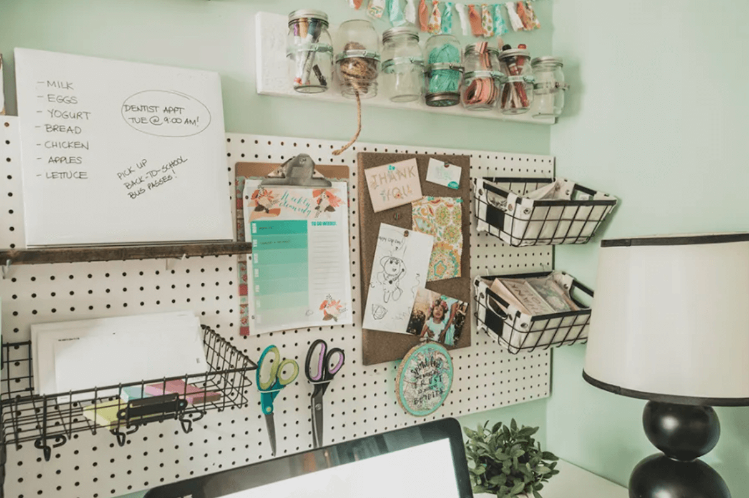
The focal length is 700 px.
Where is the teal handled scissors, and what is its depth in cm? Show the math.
Location: (273, 385)
Endpoints: (271, 454), (274, 346)
Size in the image = sqrt((274 - 271)**2 + (454 - 346)**2) = 108 px
True size ~ 18.8 cm
Depth = focal length * true size / size in the image = 700 * 18.8 / 108 = 121.9 cm
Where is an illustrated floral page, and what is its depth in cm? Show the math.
Location: (296, 256)
Endpoints: (293, 187), (301, 326)
Size in the image = sqrt((301 - 293)**2 + (326 - 187)**2) = 139 px
True size ~ 25.7 cm
Depth = focal length * true size / size in the image = 700 * 25.7 / 139 = 129.4 cm
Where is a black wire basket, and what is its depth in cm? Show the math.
Location: (539, 213)
Endpoints: (476, 206), (607, 214)
Size in the image = sqrt((607 - 476)**2 + (214 - 206)**2) = 131 px
True size ~ 27.0 cm
Depth = focal length * true size / size in the image = 700 * 27.0 / 131 = 144.3 cm
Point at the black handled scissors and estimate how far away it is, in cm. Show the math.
Location: (321, 380)
Endpoints: (314, 447), (324, 341)
Size in the image = sqrt((324 - 314)**2 + (447 - 341)**2) = 106 px
True size ~ 19.8 cm
Depth = focal length * true size / size in the image = 700 * 19.8 / 106 = 130.8 cm
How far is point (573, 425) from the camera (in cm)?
162.7
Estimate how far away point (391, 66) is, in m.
1.342
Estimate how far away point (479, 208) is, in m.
1.500
